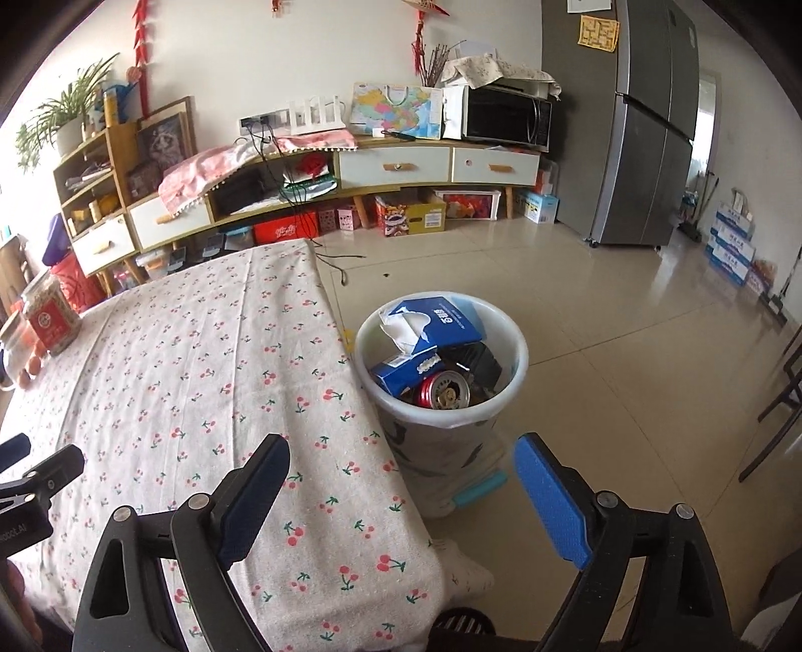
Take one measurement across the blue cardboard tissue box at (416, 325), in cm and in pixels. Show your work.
Physical size ≈ 8.3 cm
Endpoints: (386, 333), (464, 315)
Size in pixels = √((464 - 386)² + (333 - 315)²) = 80 px
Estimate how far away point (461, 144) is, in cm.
108.7
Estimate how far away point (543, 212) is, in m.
1.399
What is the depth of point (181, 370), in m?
0.280
